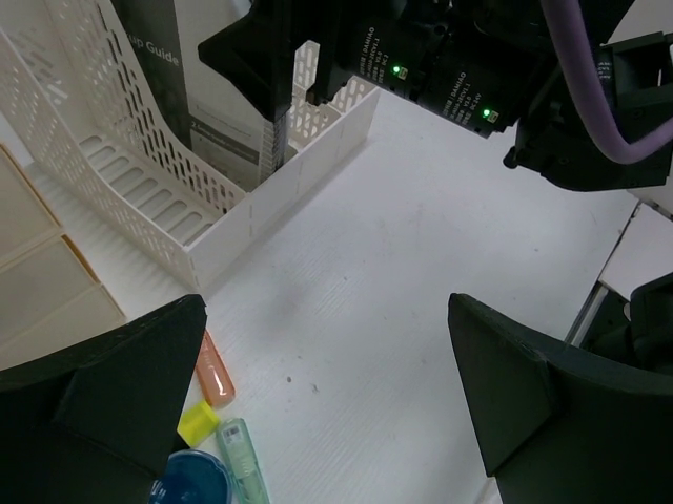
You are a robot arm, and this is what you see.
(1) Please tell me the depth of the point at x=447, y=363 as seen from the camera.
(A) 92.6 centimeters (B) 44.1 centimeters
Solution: (B) 44.1 centimeters
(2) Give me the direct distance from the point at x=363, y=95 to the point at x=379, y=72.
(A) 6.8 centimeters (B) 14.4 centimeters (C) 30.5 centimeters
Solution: (C) 30.5 centimeters
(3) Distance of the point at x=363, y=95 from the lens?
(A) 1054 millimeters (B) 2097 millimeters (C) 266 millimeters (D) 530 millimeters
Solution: (D) 530 millimeters
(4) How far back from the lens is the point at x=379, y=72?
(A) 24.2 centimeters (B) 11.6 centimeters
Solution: (A) 24.2 centimeters
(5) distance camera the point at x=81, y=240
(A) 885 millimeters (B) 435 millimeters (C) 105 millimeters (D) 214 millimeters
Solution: (B) 435 millimeters
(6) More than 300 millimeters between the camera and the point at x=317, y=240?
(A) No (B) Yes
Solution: (B) Yes
